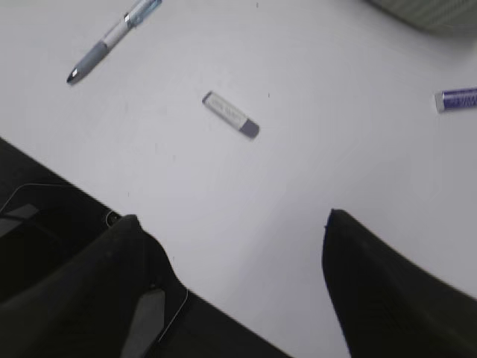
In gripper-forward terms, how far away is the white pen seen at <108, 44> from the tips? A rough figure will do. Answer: About 28 centimetres, forward only.
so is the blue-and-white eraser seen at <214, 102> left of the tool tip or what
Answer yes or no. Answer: yes
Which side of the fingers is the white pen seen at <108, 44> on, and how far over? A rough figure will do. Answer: Best guess: 12 centimetres to the left.
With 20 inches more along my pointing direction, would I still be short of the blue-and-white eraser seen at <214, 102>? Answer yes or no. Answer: no
